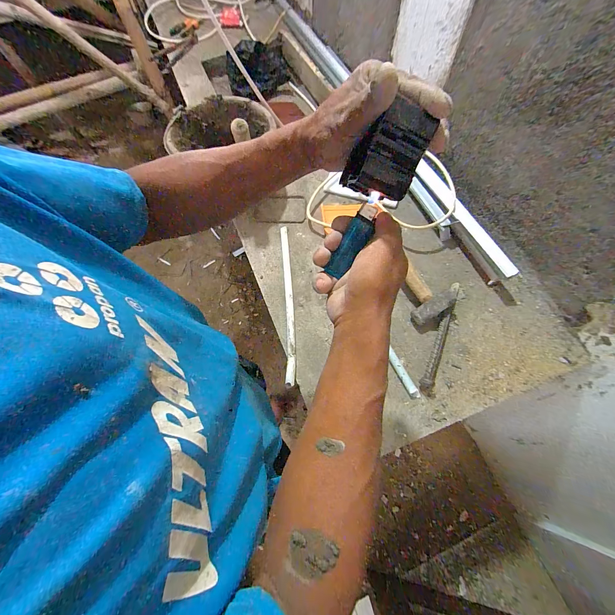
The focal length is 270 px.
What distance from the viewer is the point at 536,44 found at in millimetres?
448

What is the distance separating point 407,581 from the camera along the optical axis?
85.9 centimetres

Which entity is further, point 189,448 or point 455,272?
point 455,272

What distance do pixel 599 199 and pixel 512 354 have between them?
11.93 inches

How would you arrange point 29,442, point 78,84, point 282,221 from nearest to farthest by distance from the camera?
1. point 29,442
2. point 282,221
3. point 78,84

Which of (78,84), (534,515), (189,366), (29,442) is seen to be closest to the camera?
(29,442)

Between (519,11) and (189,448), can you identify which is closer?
(189,448)

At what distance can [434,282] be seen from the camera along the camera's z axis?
643 mm

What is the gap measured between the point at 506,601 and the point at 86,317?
50.70 inches

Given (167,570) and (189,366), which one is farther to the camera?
(189,366)

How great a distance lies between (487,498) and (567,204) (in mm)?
951

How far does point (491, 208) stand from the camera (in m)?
0.642

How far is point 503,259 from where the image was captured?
1.910ft

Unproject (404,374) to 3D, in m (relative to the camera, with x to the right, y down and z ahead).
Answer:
(0.193, 0.133, 0.545)

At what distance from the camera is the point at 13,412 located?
4.98 inches

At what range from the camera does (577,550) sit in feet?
2.576

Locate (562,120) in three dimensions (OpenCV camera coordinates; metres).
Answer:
(0.426, -0.312, 0.457)

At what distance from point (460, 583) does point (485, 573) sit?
83 mm

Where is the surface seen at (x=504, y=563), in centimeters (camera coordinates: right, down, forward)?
(60.8, 79.2, 84.4)

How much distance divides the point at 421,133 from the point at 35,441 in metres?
0.309

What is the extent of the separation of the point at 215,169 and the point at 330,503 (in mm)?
340

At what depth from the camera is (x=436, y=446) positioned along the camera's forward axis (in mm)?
1054

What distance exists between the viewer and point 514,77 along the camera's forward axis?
494 mm
